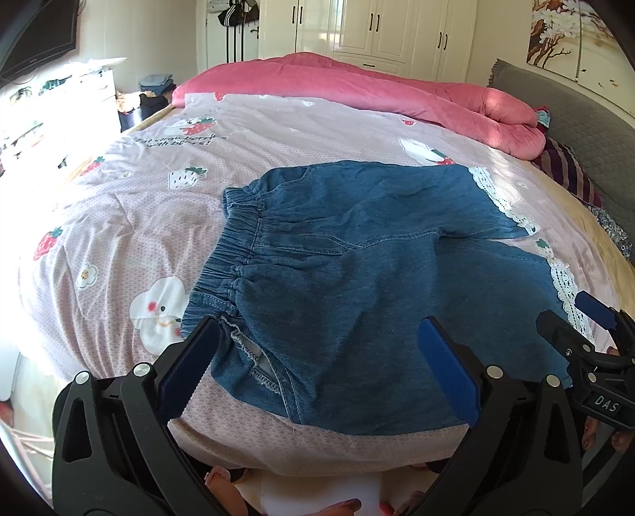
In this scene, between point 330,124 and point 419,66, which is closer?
point 330,124

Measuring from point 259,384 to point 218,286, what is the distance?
84mm

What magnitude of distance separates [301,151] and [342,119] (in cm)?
23.7

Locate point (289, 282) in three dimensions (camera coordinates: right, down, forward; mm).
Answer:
(-23, 24, 201)

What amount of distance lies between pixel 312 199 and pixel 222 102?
611 mm

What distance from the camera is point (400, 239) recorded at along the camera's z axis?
234 millimetres

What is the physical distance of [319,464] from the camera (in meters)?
0.135

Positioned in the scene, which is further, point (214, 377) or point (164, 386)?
point (214, 377)

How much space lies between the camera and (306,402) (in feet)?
0.449

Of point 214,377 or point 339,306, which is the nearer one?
point 214,377

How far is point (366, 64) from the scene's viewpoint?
2.033 m

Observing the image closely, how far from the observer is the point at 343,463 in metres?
0.135

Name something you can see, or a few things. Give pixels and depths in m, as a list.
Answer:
- bed [119,222]: 0.250 m

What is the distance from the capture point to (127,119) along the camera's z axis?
42.88 inches

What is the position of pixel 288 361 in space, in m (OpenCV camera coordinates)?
(-0.018, 0.070, 0.147)

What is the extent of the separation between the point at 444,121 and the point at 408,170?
1.578ft

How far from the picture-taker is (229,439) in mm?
141

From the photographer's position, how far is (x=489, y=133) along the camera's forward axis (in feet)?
2.192
